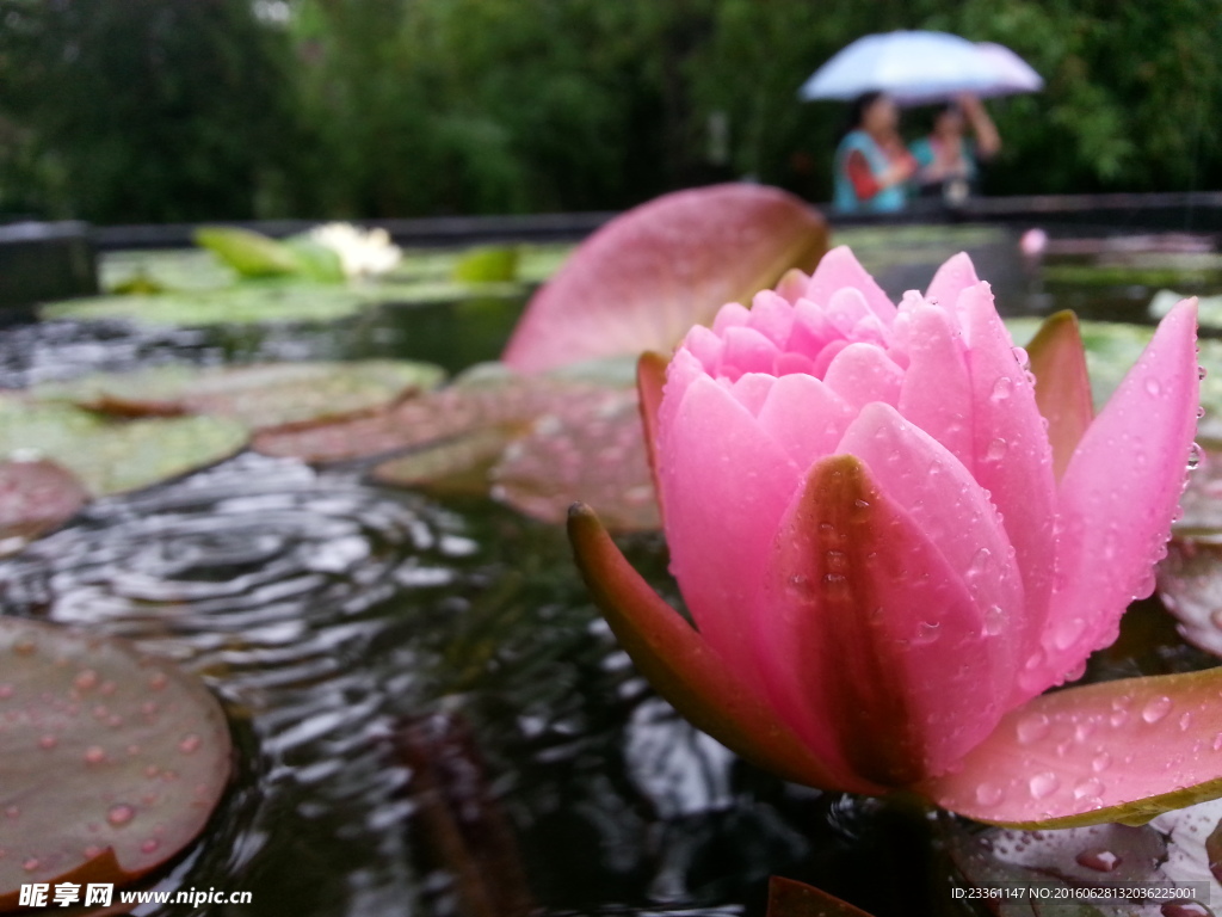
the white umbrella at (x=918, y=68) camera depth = 481 cm.
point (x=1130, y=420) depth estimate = 132 cm.
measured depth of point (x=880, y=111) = 533 cm.
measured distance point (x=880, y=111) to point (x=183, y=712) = 466 cm.
